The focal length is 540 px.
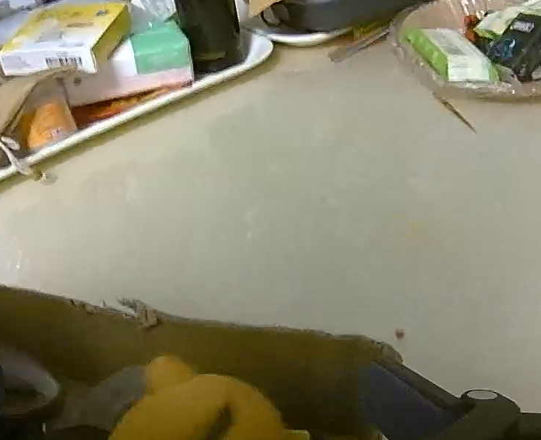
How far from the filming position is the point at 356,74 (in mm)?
556

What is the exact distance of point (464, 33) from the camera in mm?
580

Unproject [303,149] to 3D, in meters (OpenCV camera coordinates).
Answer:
(0.028, -0.058, 0.457)

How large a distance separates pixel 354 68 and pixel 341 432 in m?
0.421

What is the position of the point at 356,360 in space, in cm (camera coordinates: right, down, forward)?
(3.4, 5.4, 20.8)

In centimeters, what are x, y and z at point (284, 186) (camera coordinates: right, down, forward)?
(1.1, -2.6, 42.0)

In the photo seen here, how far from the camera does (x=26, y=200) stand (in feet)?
1.499

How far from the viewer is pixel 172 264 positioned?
0.370m

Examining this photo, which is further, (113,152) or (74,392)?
(113,152)

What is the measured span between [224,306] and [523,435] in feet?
0.868

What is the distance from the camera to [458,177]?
15.71 inches

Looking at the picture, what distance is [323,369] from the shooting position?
0.217 m

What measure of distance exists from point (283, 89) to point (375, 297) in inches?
11.47

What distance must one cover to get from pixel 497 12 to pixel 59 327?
21.46 inches

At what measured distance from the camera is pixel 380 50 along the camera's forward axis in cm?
59.3

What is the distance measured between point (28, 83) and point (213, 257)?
0.801ft

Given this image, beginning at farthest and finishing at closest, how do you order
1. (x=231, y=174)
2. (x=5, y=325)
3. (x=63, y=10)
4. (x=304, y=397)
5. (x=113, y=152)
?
(x=63, y=10) → (x=113, y=152) → (x=231, y=174) → (x=5, y=325) → (x=304, y=397)

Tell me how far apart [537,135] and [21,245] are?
43.6cm

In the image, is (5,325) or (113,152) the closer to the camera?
(5,325)

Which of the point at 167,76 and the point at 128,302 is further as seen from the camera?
the point at 167,76

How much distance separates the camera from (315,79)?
556 mm

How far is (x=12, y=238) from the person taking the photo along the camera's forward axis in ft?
1.371

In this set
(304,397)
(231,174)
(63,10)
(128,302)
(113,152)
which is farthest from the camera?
(63,10)
